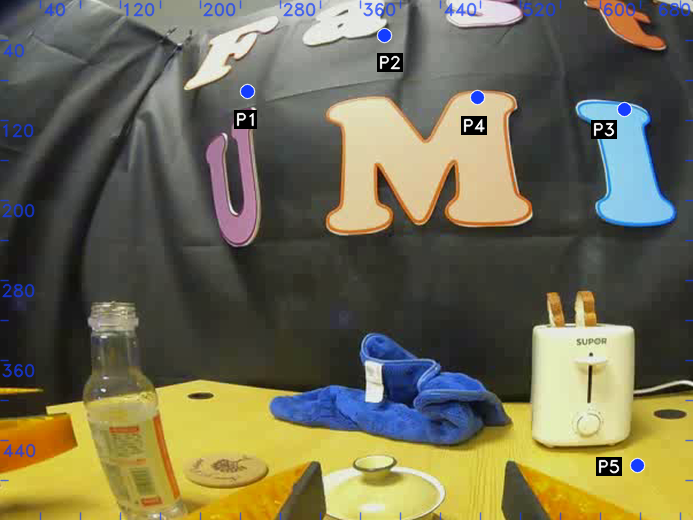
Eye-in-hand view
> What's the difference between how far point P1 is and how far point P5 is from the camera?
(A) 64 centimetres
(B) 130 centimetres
A
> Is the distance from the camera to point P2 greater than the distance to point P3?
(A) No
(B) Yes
B
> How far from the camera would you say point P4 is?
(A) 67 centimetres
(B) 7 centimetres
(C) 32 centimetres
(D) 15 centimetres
A
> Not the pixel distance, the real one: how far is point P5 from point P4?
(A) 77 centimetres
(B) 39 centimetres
A
